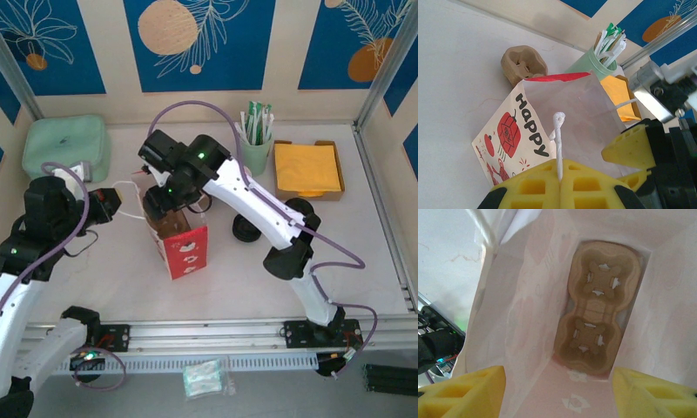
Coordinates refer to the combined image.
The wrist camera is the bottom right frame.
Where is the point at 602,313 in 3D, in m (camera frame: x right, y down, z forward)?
(0.076, 0.000, 0.282)

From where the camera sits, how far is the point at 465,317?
389 mm

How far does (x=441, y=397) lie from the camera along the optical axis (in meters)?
0.062

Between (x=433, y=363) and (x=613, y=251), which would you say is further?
(x=433, y=363)

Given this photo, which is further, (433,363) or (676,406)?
(433,363)

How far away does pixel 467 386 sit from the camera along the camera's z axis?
7.2cm

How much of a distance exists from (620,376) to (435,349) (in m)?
0.369

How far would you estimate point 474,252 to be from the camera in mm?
363

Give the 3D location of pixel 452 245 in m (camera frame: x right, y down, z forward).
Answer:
(-0.229, -0.150, 0.373)

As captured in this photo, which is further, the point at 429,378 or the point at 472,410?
the point at 429,378

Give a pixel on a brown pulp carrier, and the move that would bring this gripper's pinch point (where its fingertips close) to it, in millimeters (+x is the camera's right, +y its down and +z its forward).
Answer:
(601, 318), offset (72, -25, 189)

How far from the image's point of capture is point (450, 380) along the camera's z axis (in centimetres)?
7.3

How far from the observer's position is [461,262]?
0.374 metres

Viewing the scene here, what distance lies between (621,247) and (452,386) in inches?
10.60

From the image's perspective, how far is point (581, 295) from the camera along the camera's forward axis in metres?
0.289

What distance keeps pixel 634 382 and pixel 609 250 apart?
23.5 cm

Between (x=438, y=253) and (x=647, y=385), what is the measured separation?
46.7 cm

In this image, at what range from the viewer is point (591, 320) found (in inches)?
11.31
